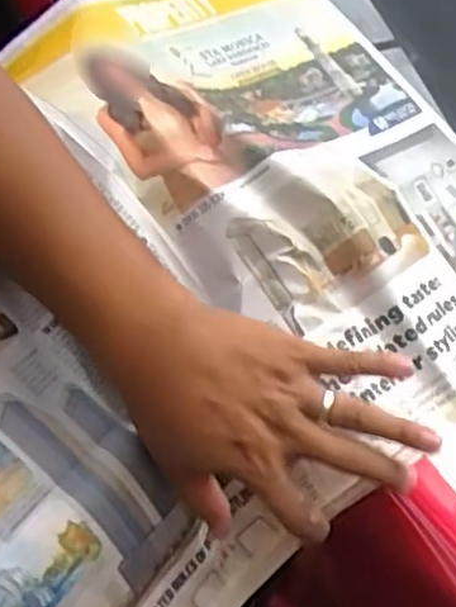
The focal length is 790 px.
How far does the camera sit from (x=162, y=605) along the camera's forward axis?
0.513 metres

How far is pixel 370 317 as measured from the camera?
0.537 meters

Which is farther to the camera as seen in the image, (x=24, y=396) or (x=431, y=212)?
(x=431, y=212)

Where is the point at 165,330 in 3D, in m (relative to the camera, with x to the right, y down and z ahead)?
(-0.034, 0.015, 0.456)

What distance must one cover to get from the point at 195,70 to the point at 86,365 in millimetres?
250

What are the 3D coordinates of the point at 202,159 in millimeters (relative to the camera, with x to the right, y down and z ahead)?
(-16, -99, 546)

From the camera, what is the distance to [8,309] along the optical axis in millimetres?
505

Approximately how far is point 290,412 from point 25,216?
0.184m

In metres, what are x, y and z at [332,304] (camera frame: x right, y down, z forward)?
(0.072, 0.001, 0.535)

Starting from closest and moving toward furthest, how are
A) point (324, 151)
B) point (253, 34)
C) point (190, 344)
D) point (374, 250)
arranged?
point (190, 344), point (374, 250), point (324, 151), point (253, 34)

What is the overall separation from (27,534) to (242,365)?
14.8cm

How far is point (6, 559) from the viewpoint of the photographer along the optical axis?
17.40 inches

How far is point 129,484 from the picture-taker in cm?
49.0

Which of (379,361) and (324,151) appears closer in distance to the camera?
(379,361)

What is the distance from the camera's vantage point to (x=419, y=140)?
65.6cm

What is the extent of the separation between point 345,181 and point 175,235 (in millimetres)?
130

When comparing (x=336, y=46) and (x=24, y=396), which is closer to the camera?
(x=24, y=396)

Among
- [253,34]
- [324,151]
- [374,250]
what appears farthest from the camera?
[253,34]

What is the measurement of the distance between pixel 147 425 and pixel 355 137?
11.59 inches

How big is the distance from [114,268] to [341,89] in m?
0.308

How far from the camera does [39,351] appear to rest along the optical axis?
19.77 inches

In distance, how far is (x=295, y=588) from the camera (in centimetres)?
55.2

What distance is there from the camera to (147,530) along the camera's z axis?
0.497m
